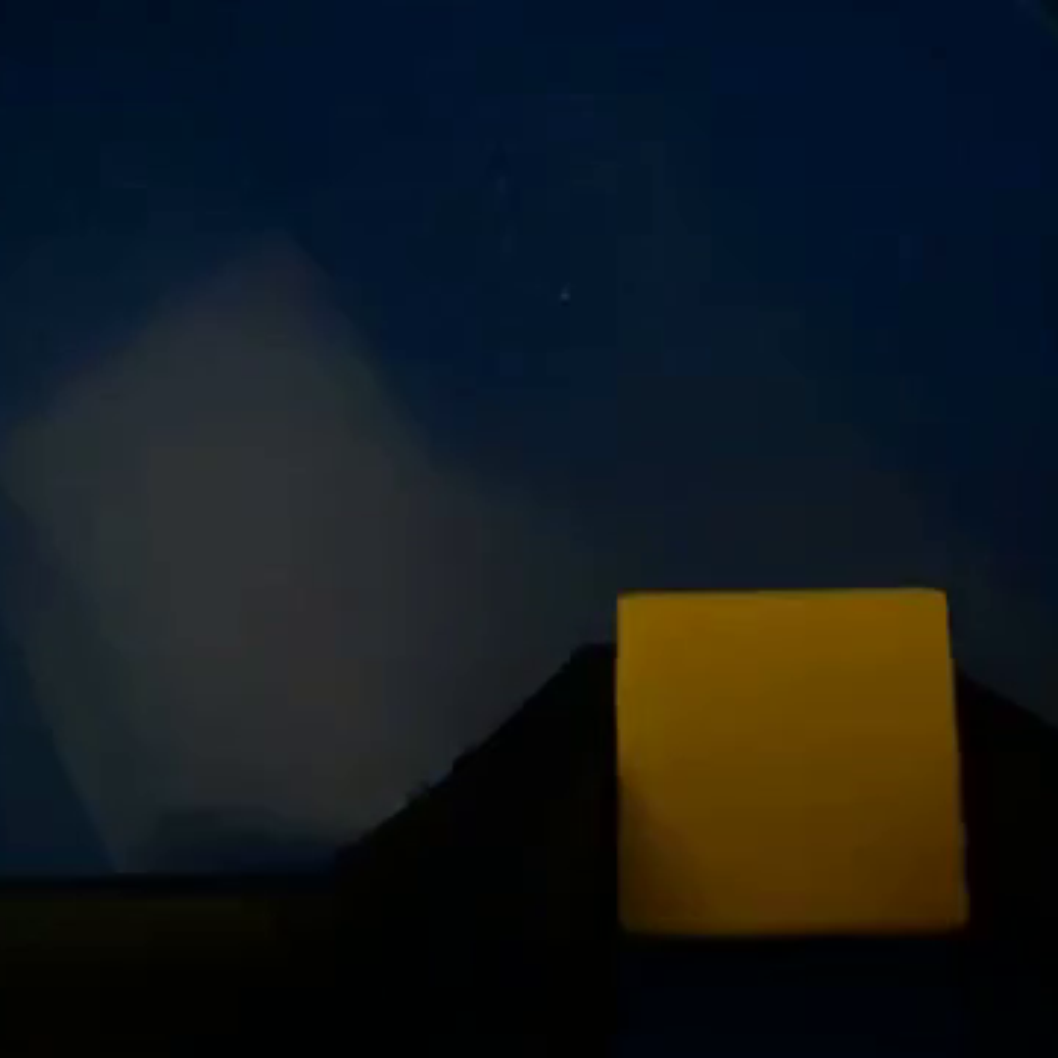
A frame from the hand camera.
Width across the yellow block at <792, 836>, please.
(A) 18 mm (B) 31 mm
B
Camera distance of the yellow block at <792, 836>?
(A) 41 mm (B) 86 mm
B
